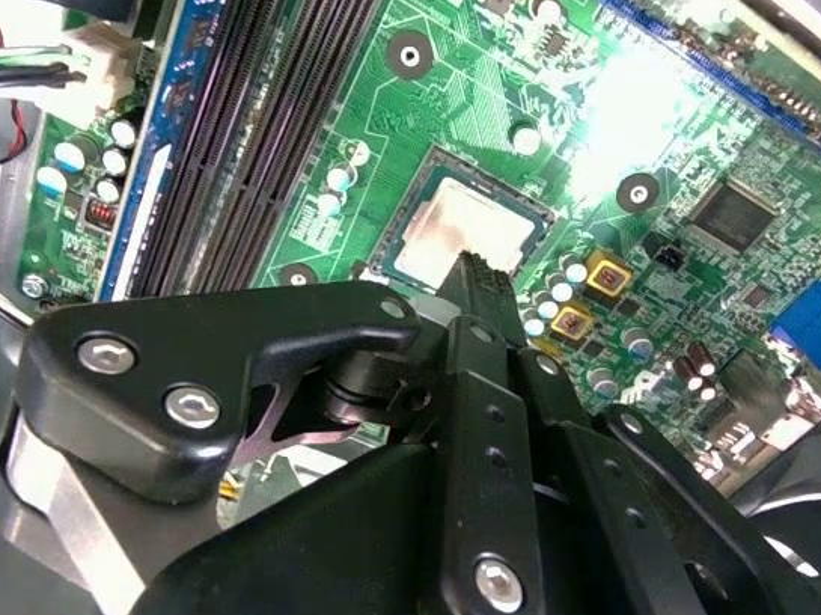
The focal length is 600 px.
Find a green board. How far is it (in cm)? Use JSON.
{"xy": [618, 109], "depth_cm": 16.1}
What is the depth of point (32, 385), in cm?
6.7
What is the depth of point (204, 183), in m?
0.167
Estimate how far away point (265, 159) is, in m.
0.164
